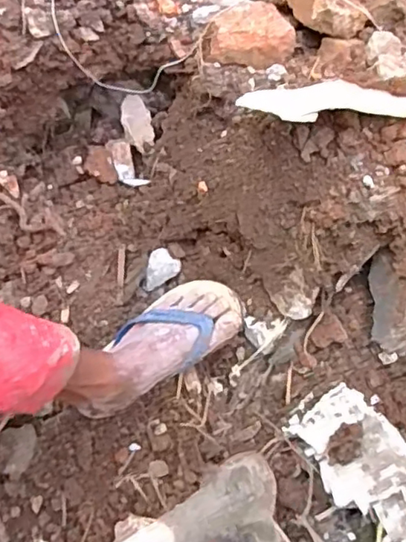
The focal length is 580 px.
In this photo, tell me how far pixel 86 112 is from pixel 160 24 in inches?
9.45

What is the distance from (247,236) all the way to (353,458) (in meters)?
0.312

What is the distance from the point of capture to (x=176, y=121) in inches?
35.19

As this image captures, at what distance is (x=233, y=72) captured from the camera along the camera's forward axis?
30.73 inches

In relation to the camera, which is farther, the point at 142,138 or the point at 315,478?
the point at 142,138

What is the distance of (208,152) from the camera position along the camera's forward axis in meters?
0.813

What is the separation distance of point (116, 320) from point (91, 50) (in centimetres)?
40.6

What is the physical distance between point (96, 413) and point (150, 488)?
0.127 m

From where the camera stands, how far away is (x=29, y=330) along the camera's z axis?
613 mm

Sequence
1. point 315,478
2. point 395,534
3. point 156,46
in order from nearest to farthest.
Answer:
point 395,534 < point 315,478 < point 156,46

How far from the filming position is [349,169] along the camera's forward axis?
0.728 meters

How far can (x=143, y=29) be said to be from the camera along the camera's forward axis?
89.3cm

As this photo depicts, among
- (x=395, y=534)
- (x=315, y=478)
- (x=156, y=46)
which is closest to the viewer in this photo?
(x=395, y=534)

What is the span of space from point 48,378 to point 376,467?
40.6 centimetres

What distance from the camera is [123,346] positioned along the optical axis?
79.9 centimetres

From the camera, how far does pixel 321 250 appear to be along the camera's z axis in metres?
0.748

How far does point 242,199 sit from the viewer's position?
2.525 feet

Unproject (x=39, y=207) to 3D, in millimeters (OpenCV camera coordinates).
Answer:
(-236, -94, 859)

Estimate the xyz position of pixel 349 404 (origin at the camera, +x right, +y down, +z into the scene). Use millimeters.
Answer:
(194, 173, 770)

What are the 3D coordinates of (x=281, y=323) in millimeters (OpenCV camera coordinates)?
(110, 71, 812)

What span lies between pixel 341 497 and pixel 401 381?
0.530 feet

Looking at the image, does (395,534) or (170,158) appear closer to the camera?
(395,534)

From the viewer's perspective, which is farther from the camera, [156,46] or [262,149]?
[156,46]
